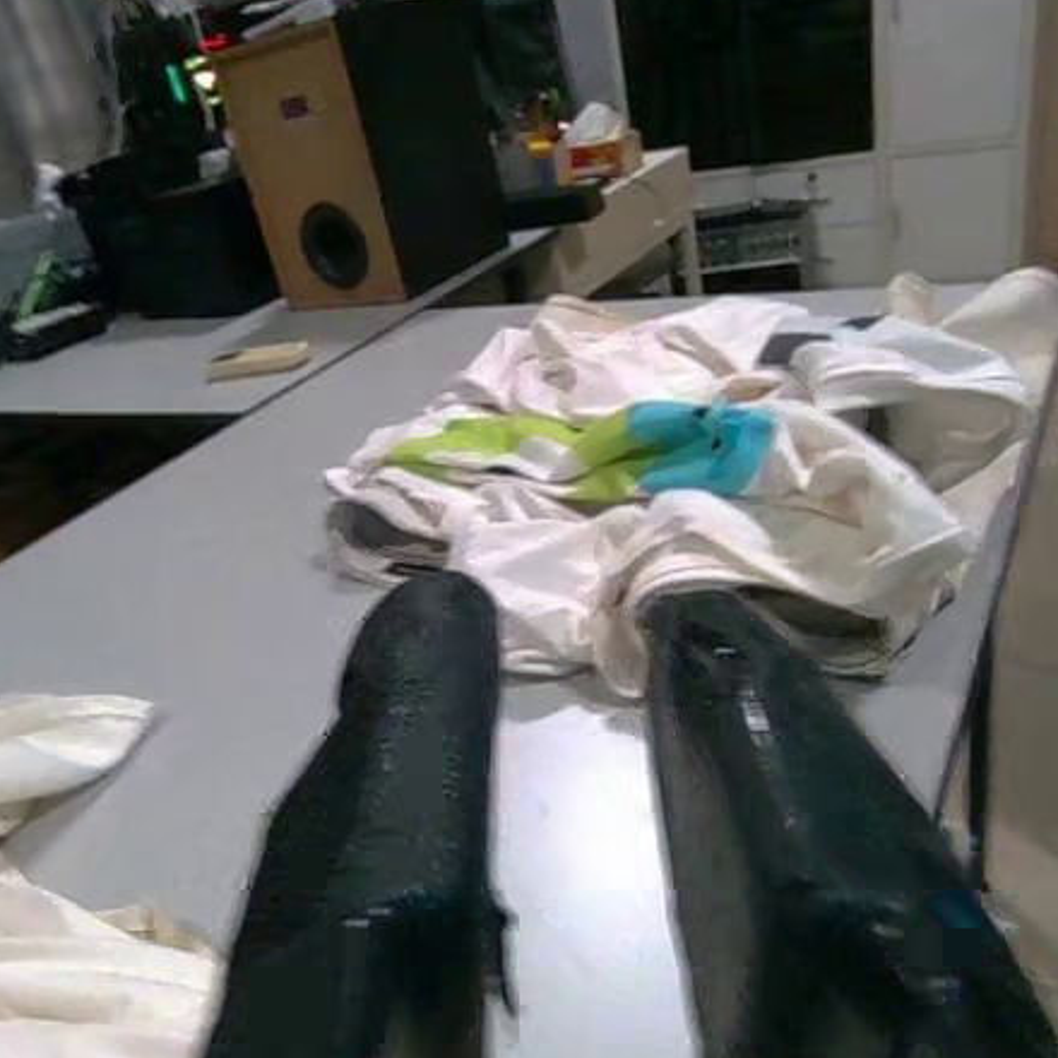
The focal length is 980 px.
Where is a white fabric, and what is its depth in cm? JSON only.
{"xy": [862, 530], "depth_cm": 39.4}
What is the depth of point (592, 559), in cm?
50.9
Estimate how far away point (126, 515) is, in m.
0.82
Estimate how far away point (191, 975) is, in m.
0.36
